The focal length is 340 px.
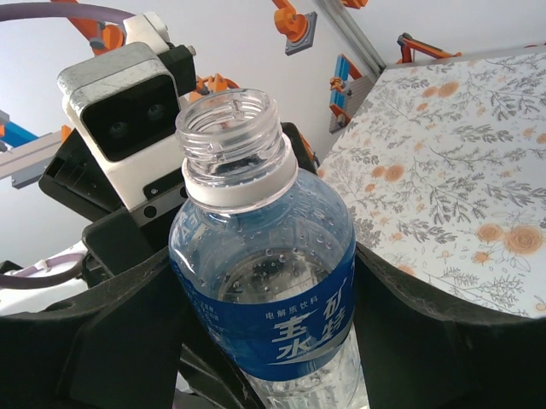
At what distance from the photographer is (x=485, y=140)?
54.5 cm

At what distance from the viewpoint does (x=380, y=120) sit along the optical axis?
2.520 feet

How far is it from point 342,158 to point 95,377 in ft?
2.53

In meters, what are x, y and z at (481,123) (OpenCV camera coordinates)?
(0.353, -0.135, 0.568)

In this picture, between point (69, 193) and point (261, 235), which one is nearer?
point (261, 235)

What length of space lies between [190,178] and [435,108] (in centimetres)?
68.9

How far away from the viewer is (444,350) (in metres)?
0.06

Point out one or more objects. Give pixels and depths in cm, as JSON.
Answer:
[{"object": "blue-label bottle", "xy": [256, 281], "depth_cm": 9.7}]

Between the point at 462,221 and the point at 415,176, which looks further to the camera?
the point at 415,176

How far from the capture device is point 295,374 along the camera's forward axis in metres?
0.12

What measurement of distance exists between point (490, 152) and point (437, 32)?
33.4 centimetres

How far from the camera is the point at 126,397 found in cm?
8.1

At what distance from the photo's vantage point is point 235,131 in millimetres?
83

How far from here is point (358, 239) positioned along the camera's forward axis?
2.071 feet

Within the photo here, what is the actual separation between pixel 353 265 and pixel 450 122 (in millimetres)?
613

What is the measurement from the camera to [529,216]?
1.444 ft

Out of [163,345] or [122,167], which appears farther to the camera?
[122,167]

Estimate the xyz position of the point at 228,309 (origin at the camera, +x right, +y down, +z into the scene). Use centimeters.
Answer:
(-1.3, 3.1, 9.7)
